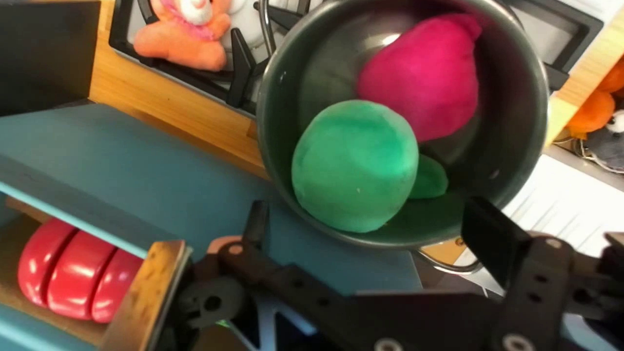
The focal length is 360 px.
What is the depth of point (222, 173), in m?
0.228
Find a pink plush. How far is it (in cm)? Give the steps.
Pixel: (419, 76)
Endpoints: (400, 35), (466, 123)
Size in pixels = sqrt((466 - 400)^2 + (123 - 35)^2) = 110 px
Real size: about 5.7 cm
Depth = focal length * real size / size in pixels = 360 * 5.7 / 110 = 18.7 cm
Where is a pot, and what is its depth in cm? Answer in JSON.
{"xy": [488, 154], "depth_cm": 19.9}
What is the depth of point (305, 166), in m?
0.170
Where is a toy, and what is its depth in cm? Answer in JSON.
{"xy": [356, 150], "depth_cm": 15.8}
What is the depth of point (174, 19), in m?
0.221
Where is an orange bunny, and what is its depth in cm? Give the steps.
Pixel: (178, 39)
Endpoints: (143, 27), (221, 35)
Size in pixels = sqrt((221 - 143)^2 + (35 - 27)^2) = 78 px
Real size: about 4.7 cm
Depth = focal length * real size / size in pixels = 360 * 4.7 / 78 = 21.7 cm
